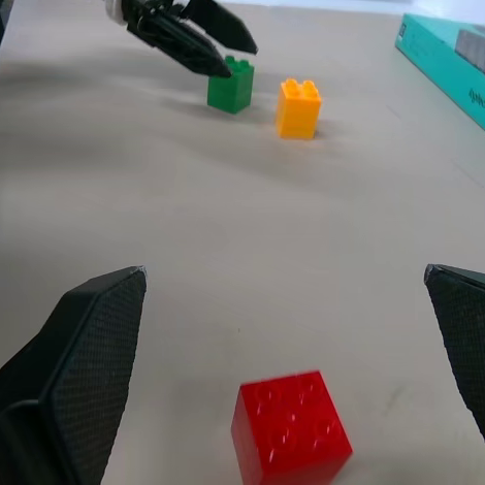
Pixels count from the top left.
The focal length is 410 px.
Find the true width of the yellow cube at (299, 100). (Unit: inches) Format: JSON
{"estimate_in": 1.3}
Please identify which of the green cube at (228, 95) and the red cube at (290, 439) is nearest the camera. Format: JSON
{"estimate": "red cube"}
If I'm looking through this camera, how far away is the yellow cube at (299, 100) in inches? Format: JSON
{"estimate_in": 12.6}
